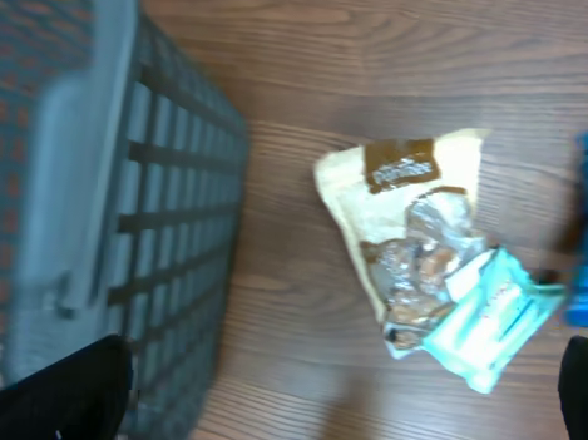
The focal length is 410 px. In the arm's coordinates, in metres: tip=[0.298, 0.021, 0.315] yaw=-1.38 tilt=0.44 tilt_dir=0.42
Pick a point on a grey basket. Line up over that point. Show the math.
Grey basket: at (100, 213)
Going straight down, the gripper lands at: (371, 244)
Error right in the picture ≈ -0.094 m
Error up in the picture ≈ 0.032 m
Picture right, in the arm's axes = (cos(yaw), sin(yaw)) = (cos(-1.38), sin(-1.38)) = (0.190, -0.982)
Picture up, in the arm's axes = (-sin(yaw), cos(yaw)) = (0.982, 0.190)
Move = error right × picture right + error up × picture up = -0.094 × (0.190, -0.982) + 0.032 × (0.982, 0.190) = (0.014, 0.098) m
Target = tip + move = (0.298, 0.021) + (0.014, 0.098) = (0.312, 0.119) m
Length of the move = √(0.014² + 0.098²) = 0.099 m
Lined up before moving (within 0.02 m)? 0.099 ≥ 0.02, so no
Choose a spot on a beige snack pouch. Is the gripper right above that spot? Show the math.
Beige snack pouch: at (395, 184)
Going straight down, the gripper lands at: (371, 244)
Error right in the picture ≈ 0.021 m
Error up in the picture ≈ 0.055 m
Picture right, in the arm's axes = (cos(yaw), sin(yaw)) = (cos(-1.38), sin(-1.38)) = (0.190, -0.982)
Picture up, in the arm's axes = (-sin(yaw), cos(yaw)) = (0.982, 0.190)
Move = error right × picture right + error up × picture up = 0.021 × (0.190, -0.982) + 0.055 × (0.982, 0.190) = (0.058, -0.010) m
Target = tip + move = (0.298, 0.021) + (0.058, -0.010) = (0.356, 0.011) m
Length of the move = √(0.058² + (-0.010)²) = 0.059 m
Lined up (within 0.02 m)? 0.059 ≥ 0.02, so no
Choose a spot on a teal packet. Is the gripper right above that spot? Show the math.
Teal packet: at (507, 306)
Going straight down, the gripper lands at: (371, 244)
Error right in the picture ≈ 0.124 m
Error up in the picture ≈ -0.054 m
Picture right, in the arm's axes = (cos(yaw), sin(yaw)) = (cos(-1.38), sin(-1.38)) = (0.190, -0.982)
Picture up, in the arm's axes = (-sin(yaw), cos(yaw)) = (0.982, 0.190)
Move = error right × picture right + error up × picture up = 0.124 × (0.190, -0.982) + (-0.054) × (0.982, 0.190) = (-0.029, -0.132) m
Target = tip + move = (0.298, 0.021) + (-0.029, -0.132) = (0.269, -0.111) m
Length of the move = √((-0.029)² + (-0.132)²) = 0.135 m
Lined up (within 0.02 m)? 0.135 ≥ 0.02, so no
